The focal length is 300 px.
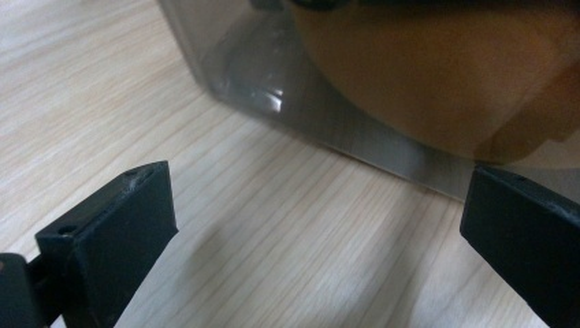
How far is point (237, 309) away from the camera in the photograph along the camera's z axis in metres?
0.099

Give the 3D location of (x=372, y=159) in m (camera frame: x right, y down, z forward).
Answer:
(0.035, -0.002, 0.125)

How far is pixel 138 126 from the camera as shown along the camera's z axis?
0.130 meters

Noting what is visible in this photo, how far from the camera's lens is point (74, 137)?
0.126 metres

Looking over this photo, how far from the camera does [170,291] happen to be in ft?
0.330

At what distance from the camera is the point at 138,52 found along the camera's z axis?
151 millimetres

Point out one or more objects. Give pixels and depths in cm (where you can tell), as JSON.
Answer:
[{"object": "orange ball", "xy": [438, 75]}, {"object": "container wall", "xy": [342, 129], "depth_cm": 12.1}]

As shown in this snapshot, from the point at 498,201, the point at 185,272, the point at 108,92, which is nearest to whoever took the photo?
the point at 498,201

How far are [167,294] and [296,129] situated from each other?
8.1 centimetres

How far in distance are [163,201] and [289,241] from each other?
0.049m

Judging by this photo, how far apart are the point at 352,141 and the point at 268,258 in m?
0.057

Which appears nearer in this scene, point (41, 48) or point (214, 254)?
point (214, 254)

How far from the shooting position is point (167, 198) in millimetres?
83

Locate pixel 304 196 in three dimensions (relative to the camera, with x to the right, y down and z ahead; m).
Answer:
(0.006, 0.013, 0.118)

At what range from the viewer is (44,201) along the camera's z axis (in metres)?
0.113

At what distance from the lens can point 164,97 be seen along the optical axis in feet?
0.453

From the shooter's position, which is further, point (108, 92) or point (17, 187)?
point (108, 92)

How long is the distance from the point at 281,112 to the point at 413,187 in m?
0.064
